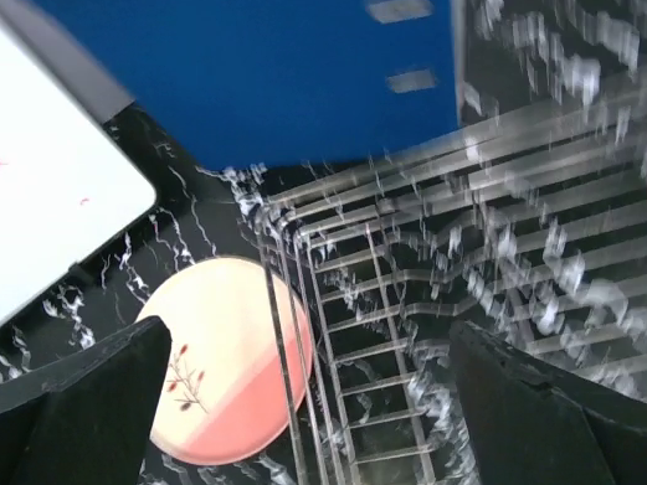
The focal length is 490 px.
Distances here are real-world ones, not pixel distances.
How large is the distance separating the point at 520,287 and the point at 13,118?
51.9cm

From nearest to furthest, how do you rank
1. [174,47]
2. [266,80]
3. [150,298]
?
[174,47]
[266,80]
[150,298]

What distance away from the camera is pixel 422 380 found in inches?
17.28

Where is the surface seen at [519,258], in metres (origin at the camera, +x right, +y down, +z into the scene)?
(0.183, 0.015, 0.452)

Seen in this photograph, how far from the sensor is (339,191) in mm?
526

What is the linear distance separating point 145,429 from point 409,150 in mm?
436

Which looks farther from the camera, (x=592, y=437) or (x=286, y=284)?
(x=286, y=284)

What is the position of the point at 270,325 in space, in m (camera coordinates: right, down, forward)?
(-0.054, 0.085, 0.489)

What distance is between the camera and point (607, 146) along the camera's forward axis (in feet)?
1.525

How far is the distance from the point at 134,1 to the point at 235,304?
0.289 meters

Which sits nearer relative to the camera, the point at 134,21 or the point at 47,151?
the point at 134,21

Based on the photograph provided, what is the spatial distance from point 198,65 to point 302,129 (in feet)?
0.403

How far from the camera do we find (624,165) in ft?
1.493

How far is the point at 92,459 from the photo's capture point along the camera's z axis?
9.4 centimetres

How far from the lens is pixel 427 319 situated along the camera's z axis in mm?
456

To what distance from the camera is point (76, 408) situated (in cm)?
8.8

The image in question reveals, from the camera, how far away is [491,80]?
1.711 feet

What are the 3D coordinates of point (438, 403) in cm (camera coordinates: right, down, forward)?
(10.4, 14.5, 42.9)

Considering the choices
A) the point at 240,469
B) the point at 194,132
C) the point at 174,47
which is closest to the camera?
the point at 174,47

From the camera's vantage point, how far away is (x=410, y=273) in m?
0.475

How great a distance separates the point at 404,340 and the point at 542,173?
0.210 metres

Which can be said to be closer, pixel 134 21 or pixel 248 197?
pixel 134 21

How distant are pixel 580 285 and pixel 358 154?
0.824 feet
